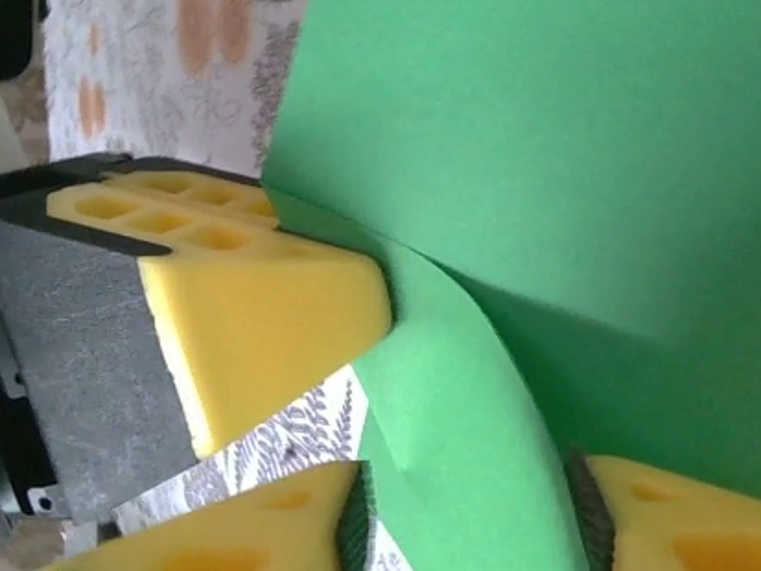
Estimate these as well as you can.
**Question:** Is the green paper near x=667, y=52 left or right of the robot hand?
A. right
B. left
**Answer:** A

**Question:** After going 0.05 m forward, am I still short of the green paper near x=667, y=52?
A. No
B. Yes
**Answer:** A

